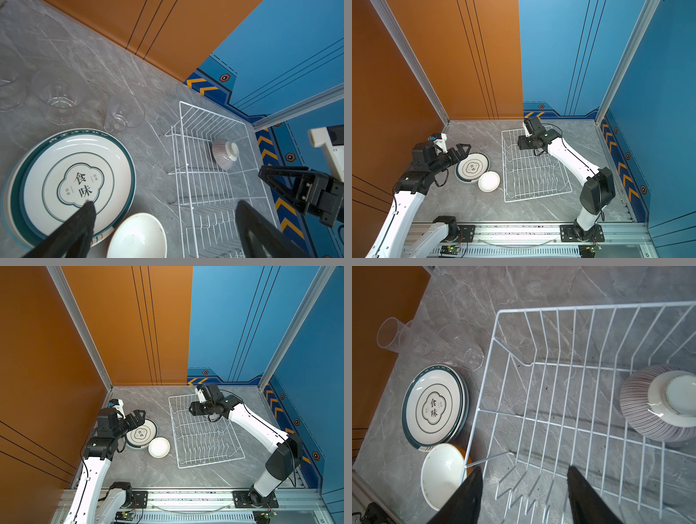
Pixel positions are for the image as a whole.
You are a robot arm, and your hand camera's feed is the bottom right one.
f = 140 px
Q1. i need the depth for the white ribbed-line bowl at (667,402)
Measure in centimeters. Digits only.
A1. 18.0

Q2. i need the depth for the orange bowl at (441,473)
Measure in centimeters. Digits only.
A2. 34.0

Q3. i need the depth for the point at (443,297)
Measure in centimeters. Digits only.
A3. 47.3

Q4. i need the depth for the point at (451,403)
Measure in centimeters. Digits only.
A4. 35.5

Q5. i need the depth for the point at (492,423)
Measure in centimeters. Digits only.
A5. 34.3

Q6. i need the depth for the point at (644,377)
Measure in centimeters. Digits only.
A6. 21.3

